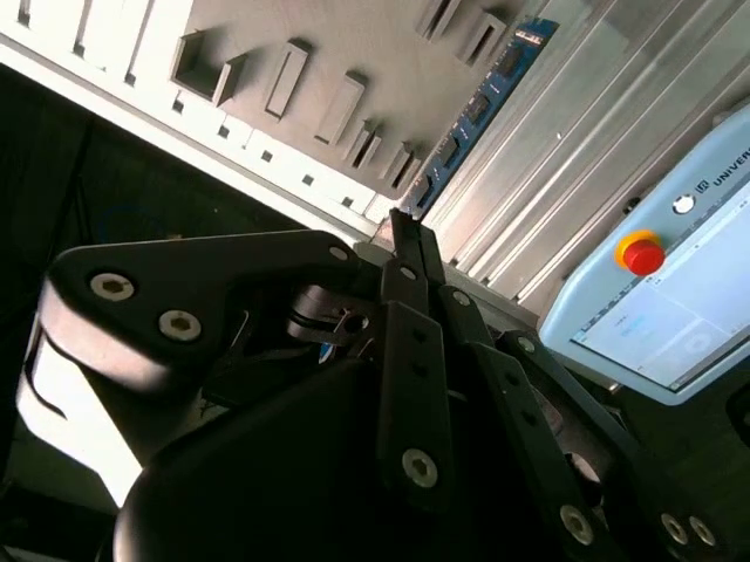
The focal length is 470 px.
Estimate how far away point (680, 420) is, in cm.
180.1
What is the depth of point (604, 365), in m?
0.471
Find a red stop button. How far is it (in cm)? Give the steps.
Location: (645, 256)
Opposite edges: (630, 243), (656, 270)
Span in pixels = √((656 − 630)² + (270 − 243)²) = 37 px
Actual span ≈ 3.0 cm
Depth = focal length × actual span ÷ span in pixels = 470 × 3.0 ÷ 37 = 38.1 cm
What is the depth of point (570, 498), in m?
0.073
